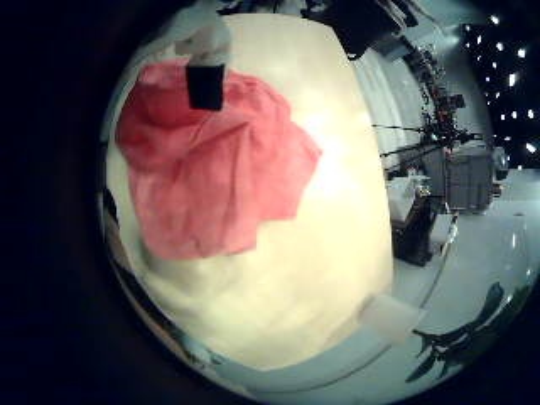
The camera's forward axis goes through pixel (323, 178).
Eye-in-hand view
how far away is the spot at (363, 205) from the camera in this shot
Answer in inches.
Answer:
12.1
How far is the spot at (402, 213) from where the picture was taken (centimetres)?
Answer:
106.5
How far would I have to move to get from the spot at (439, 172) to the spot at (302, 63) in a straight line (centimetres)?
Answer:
202.4
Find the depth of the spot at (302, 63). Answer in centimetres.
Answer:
22.7
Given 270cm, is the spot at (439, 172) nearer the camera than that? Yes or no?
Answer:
Yes
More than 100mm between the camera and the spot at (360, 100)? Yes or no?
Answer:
Yes
